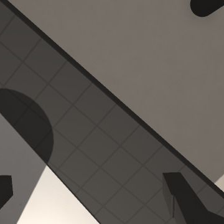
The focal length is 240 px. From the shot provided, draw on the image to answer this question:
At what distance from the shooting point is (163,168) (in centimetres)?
24.4

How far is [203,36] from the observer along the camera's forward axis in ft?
2.775

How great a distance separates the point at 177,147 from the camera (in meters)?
0.928

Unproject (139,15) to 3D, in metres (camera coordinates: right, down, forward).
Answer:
(0.099, -0.342, 0.849)

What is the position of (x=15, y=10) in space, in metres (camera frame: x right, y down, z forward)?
(-0.092, -0.097, 0.233)

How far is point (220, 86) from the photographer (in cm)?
87.3

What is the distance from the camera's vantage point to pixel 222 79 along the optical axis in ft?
2.850

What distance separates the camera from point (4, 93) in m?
0.241

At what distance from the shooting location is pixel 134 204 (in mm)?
254

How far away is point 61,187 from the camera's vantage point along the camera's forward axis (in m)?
0.255

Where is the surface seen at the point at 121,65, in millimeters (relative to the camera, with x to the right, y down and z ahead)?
(34, -173, 885)

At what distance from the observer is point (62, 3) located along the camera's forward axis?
2.821ft
